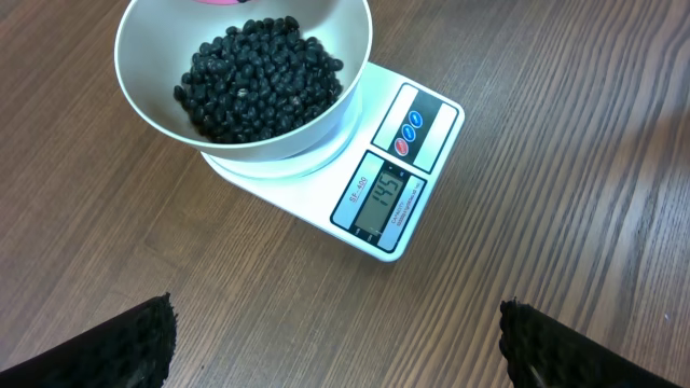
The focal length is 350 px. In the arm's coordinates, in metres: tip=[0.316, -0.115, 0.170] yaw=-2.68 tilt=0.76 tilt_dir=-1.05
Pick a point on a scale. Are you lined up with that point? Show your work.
Scale: at (399, 194)
Going straight down, the gripper lands at: (357, 309)
Offset right in the picture: about 0.034 m
Offset up in the picture: about 0.088 m
Picture right, in the arm's axes = (cos(yaw), sin(yaw)) = (cos(-2.68), sin(-2.68)) = (-0.895, -0.445)
Picture up, in the arm's axes = (-sin(yaw), cos(yaw)) = (0.445, -0.895)
Move = offset right * picture right + offset up * picture up = 0.034 * (-0.895, -0.445) + 0.088 * (0.445, -0.895) = (0.009, -0.094) m
Target = tip + move = (0.316, -0.115) + (0.009, -0.094) = (0.325, -0.209) m
Length of the move = sqrt(0.009^2 + (-0.094)^2) = 0.094 m
Lined up (within 0.02 m)? 0.094 >= 0.02, so no
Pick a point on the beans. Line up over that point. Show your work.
Beans: at (257, 74)
Going straight down, the gripper lands at: (357, 309)
Offset right in the picture: about -0.075 m
Offset up in the picture: about 0.169 m
Picture right, in the arm's axes = (cos(yaw), sin(yaw)) = (cos(-2.68), sin(-2.68)) = (-0.895, -0.445)
Picture up, in the arm's axes = (-sin(yaw), cos(yaw)) = (0.445, -0.895)
Move = offset right * picture right + offset up * picture up = -0.075 * (-0.895, -0.445) + 0.169 * (0.445, -0.895) = (0.142, -0.118) m
Target = tip + move = (0.316, -0.115) + (0.142, -0.118) = (0.458, -0.233) m
Length of the move = sqrt(0.142^2 + (-0.118)^2) = 0.185 m
Lined up before moving (within 0.02 m)? 0.185 >= 0.02, so no
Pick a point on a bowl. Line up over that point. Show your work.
Bowl: at (140, 102)
Going straight down, the gripper lands at: (357, 309)
Offset right in the picture: about -0.135 m
Offset up in the picture: about 0.123 m
Picture right, in the arm's axes = (cos(yaw), sin(yaw)) = (cos(-2.68), sin(-2.68)) = (-0.895, -0.445)
Picture up, in the arm's axes = (-sin(yaw), cos(yaw)) = (0.445, -0.895)
Move = offset right * picture right + offset up * picture up = -0.135 * (-0.895, -0.445) + 0.123 * (0.445, -0.895) = (0.176, -0.050) m
Target = tip + move = (0.316, -0.115) + (0.176, -0.050) = (0.492, -0.165) m
Length of the move = sqrt(0.176^2 + (-0.050)^2) = 0.183 m
Lined up before moving (within 0.02 m)? 0.183 >= 0.02, so no
